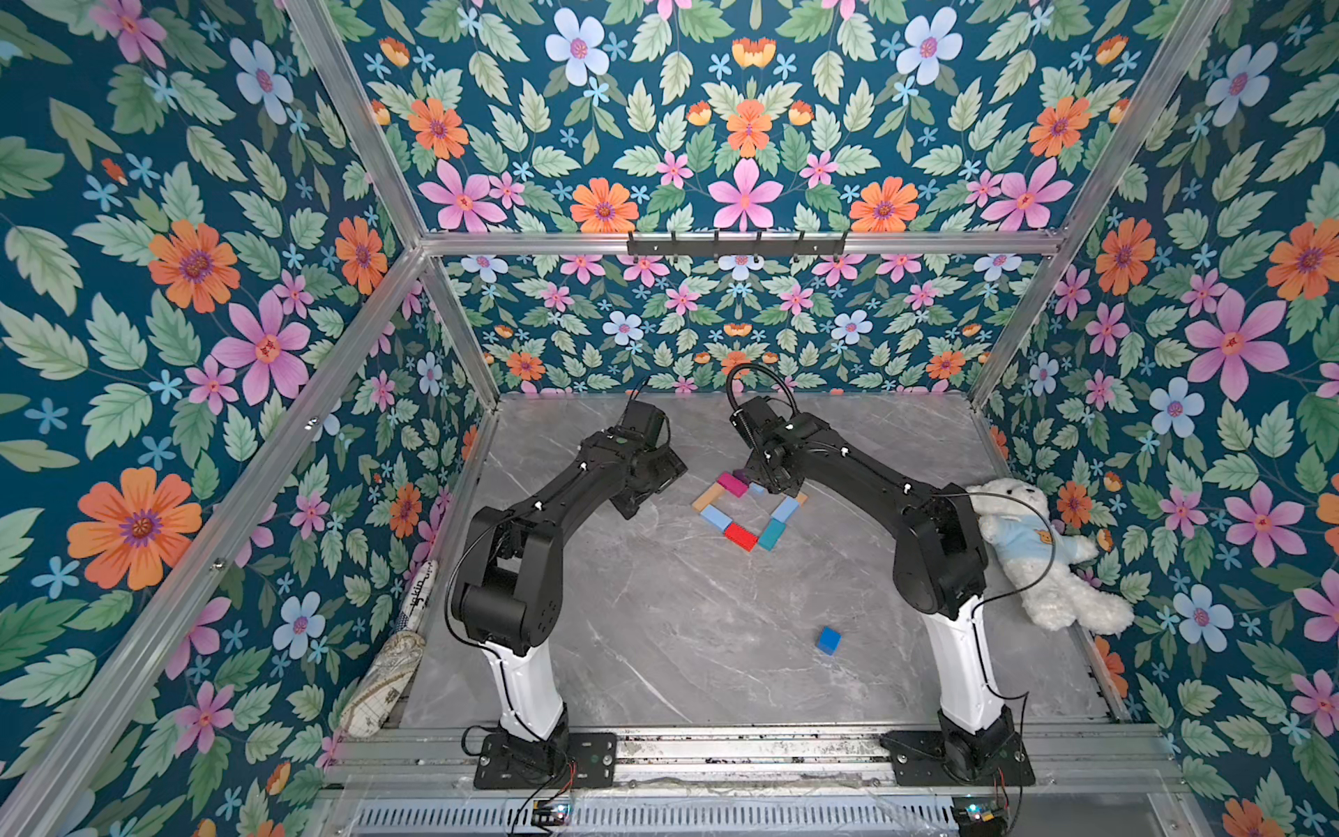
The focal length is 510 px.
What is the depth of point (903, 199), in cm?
90.1
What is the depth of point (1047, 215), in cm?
92.4
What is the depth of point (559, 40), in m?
0.716
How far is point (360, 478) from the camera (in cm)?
83.8
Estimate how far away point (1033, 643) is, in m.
0.868
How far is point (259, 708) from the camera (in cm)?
64.4
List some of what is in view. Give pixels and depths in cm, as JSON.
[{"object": "rolled patterned cloth", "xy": [375, 701], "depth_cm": 77.9}, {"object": "black hook rail", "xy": [759, 246], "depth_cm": 93.4}, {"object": "blue square block", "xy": [828, 642], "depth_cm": 85.1}, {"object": "aluminium front rail", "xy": [1114, 758], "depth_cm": 76.4}]
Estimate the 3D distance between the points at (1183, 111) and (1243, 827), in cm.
97.4
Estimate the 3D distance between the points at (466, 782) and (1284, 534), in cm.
110.9
